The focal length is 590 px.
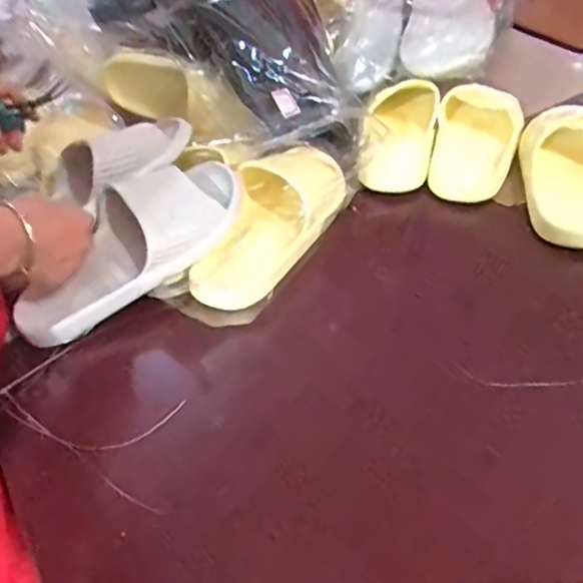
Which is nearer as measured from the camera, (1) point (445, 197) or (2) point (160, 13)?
(1) point (445, 197)

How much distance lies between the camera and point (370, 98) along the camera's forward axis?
798mm

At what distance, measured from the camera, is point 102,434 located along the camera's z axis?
517 millimetres

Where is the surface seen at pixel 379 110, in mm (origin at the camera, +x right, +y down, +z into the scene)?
(116, -239, 781)

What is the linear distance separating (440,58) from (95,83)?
0.482 m

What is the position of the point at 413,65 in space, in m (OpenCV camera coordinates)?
(0.155, -0.288, 0.753)

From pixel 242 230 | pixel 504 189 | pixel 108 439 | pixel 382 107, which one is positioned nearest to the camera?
pixel 108 439

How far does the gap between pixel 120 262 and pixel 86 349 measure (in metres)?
0.105

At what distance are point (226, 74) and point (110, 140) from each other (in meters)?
0.185

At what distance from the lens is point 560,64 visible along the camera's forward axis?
1.444 m

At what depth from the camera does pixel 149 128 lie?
66.2cm

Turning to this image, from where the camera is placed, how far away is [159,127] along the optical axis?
0.687 meters

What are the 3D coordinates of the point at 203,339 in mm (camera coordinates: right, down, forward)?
(-82, 44, 551)

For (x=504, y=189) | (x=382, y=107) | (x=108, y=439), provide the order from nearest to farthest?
(x=108, y=439) → (x=504, y=189) → (x=382, y=107)

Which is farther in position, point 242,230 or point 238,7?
point 238,7

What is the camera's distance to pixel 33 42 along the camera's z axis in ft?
3.219

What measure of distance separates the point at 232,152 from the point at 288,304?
0.195m

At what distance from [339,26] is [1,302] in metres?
0.702

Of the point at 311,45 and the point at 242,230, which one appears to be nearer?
the point at 242,230

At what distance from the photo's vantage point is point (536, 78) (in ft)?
4.803

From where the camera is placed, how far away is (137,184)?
0.594m

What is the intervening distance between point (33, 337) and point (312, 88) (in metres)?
0.422

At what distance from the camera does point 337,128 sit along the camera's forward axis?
0.753 metres
